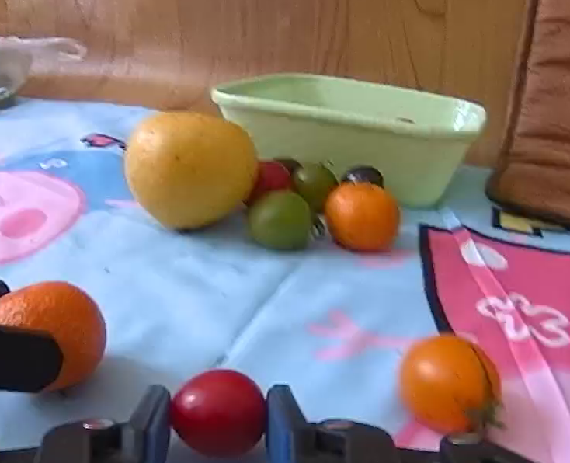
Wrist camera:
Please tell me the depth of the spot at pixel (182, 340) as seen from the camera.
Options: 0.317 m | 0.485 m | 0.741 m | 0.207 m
0.207 m
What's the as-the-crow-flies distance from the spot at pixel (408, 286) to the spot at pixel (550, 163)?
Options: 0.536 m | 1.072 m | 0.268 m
0.268 m
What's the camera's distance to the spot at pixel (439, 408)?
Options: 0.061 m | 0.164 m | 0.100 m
0.164 m
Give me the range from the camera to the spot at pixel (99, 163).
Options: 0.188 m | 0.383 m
0.383 m
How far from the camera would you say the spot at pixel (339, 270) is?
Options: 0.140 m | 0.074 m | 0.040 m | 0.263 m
0.263 m
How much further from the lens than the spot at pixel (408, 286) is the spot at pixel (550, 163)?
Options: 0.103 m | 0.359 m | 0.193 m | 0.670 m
0.193 m
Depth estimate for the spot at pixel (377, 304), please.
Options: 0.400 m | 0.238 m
0.238 m
